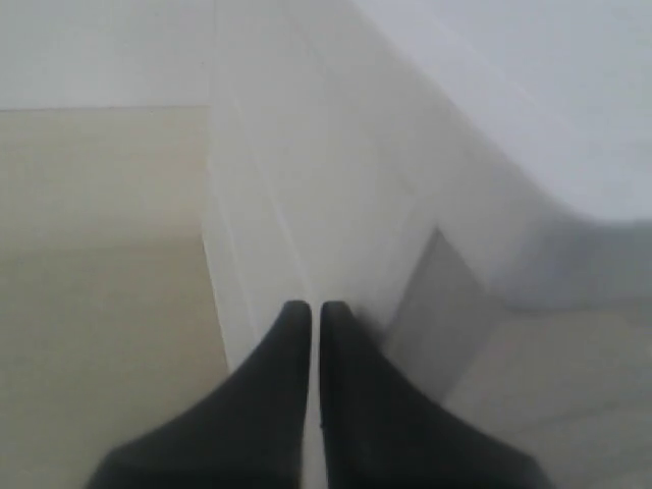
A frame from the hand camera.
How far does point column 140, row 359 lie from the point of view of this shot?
It's about 29.7 centimetres away.
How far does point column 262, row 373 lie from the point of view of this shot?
It's about 8.2 centimetres away.
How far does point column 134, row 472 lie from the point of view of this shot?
It's about 5.2 centimetres away.
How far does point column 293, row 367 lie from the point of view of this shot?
It's about 8.6 centimetres away.
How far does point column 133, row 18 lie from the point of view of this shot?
It's about 44.4 centimetres away.
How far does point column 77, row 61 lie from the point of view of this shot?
It's about 45.0 centimetres away.
